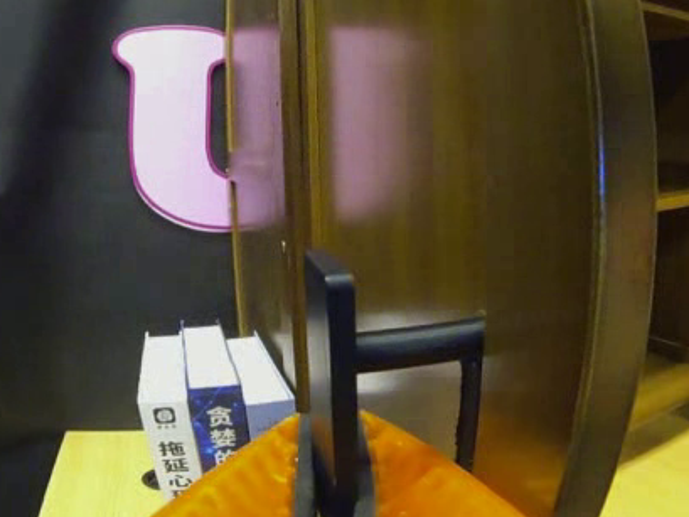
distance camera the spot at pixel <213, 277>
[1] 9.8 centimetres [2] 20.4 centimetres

[2] 20.4 centimetres

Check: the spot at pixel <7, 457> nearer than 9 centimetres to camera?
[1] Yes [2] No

[2] No

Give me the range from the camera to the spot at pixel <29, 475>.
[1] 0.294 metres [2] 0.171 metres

[2] 0.171 metres

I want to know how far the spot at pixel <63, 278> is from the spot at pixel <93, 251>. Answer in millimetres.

16 millimetres

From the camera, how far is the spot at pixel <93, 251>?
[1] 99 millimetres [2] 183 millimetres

[2] 183 millimetres

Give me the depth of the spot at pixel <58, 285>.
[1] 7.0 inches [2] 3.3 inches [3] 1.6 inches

[1] 7.0 inches

